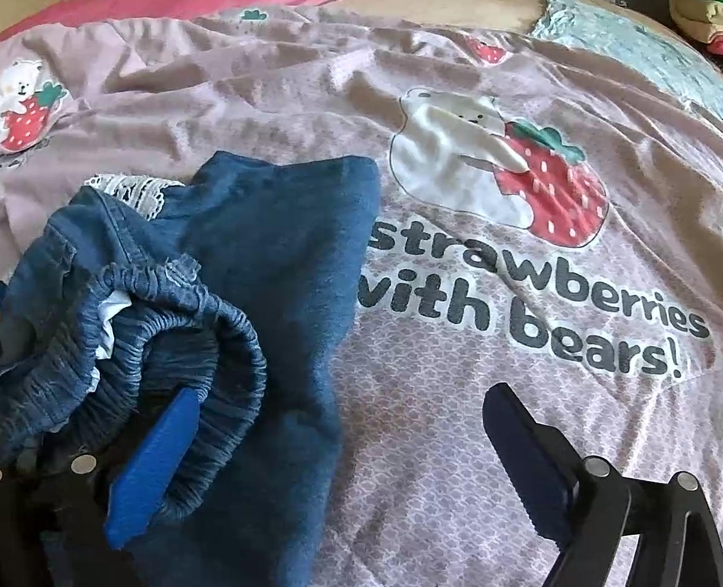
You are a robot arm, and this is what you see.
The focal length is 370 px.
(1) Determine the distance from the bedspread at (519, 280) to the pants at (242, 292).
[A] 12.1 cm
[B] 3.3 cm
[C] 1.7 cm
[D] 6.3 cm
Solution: [A] 12.1 cm
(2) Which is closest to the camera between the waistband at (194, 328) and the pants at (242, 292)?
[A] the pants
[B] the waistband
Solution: [B] the waistband
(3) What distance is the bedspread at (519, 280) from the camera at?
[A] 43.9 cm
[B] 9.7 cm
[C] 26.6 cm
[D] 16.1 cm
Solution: [D] 16.1 cm
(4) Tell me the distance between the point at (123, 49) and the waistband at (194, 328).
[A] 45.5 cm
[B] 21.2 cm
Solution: [A] 45.5 cm
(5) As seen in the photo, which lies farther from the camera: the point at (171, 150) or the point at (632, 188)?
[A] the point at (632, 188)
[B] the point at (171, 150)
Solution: [B] the point at (171, 150)
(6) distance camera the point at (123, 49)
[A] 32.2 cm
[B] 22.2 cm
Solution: [A] 32.2 cm
